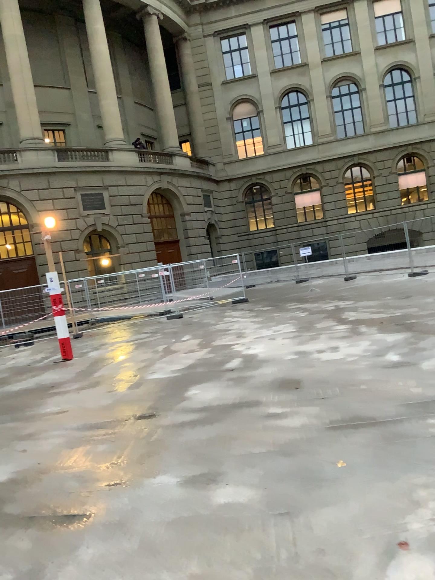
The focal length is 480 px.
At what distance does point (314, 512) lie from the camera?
8.67 feet

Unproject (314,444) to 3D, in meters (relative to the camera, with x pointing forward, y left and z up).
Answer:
(3.61, -0.74, -1.20)

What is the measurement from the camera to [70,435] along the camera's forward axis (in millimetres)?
4785

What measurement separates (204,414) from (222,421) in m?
0.36

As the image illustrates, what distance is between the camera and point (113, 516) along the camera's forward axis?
2977 mm

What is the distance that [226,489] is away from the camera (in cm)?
308

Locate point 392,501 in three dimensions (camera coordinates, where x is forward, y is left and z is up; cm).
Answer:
(265, -97, -120)

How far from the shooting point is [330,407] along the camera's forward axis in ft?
14.5

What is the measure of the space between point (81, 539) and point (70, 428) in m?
2.35

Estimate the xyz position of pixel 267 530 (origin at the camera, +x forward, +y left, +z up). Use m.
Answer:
(2.55, -0.27, -1.31)

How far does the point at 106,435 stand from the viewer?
4.63 m

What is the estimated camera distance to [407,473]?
2.94 m

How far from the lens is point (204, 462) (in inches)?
141

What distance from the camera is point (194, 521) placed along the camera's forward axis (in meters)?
2.76
